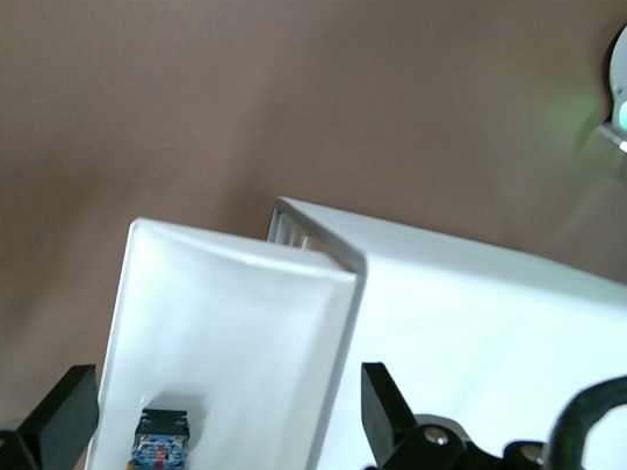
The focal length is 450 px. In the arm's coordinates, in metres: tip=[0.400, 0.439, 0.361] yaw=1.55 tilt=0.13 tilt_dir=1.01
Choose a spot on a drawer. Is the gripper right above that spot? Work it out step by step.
Drawer: at (232, 310)
Spot straight below the gripper: (215, 256)
Gap right in the picture ≈ 0.011 m
Gap up in the picture ≈ -0.040 m
Picture right, in the arm's axes = (cos(yaw), sin(yaw)) = (cos(1.55), sin(1.55)) = (0.021, 1.000)
Picture up, in the arm's axes = (-sin(yaw), cos(yaw)) = (-1.000, 0.021)
Move = gap right · picture right + gap up · picture up = 0.011 · (0.021, 1.000) + (-0.040) · (-1.000, 0.021) = (0.040, 0.010) m
Target = tip + move = (0.400, 0.439) + (0.040, 0.010) = (0.440, 0.449) m
Length of the move = √(0.040² + 0.010²) = 0.041 m
Lined up (within 0.02 m)? 0.041 ≥ 0.02, so no
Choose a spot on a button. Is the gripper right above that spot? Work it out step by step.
Button: at (161, 445)
Spot straight below the gripper: (215, 256)
Gap right in the picture ≈ -0.040 m
Gap up in the picture ≈ -0.120 m
Picture right, in the arm's axes = (cos(yaw), sin(yaw)) = (cos(1.55), sin(1.55)) = (0.021, 1.000)
Picture up, in the arm's axes = (-sin(yaw), cos(yaw)) = (-1.000, 0.021)
Move = gap right · picture right + gap up · picture up = -0.040 · (0.021, 1.000) + (-0.120) · (-1.000, 0.021) = (0.119, -0.043) m
Target = tip + move = (0.400, 0.439) + (0.119, -0.043) = (0.519, 0.396) m
Length of the move = √(0.119² + (-0.043)²) = 0.127 m
Lined up (within 0.02 m)? 0.127 ≥ 0.02, so no
